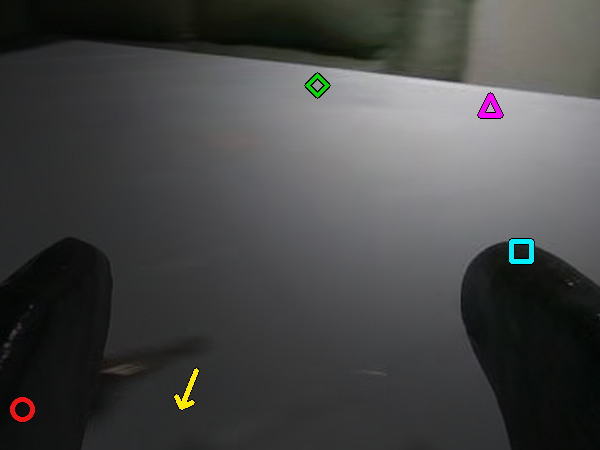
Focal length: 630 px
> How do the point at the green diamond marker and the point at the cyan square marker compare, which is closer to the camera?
The point at the cyan square marker
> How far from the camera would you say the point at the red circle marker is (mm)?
61 mm
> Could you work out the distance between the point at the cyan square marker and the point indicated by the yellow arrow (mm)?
152 mm
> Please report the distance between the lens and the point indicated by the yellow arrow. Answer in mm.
215 mm
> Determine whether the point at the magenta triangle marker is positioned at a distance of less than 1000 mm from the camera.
Yes
